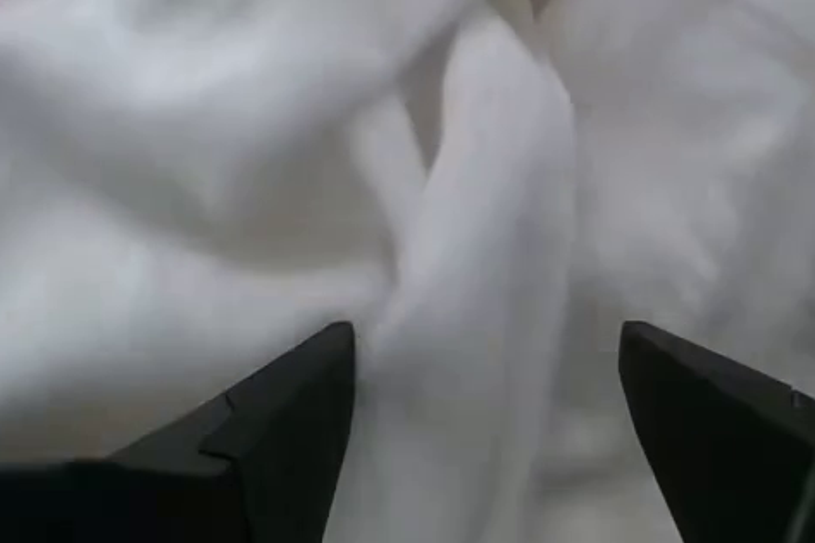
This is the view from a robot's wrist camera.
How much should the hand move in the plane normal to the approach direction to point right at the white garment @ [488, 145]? 0.1 cm to the left, 3.6 cm up
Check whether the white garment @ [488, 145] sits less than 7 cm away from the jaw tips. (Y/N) Y
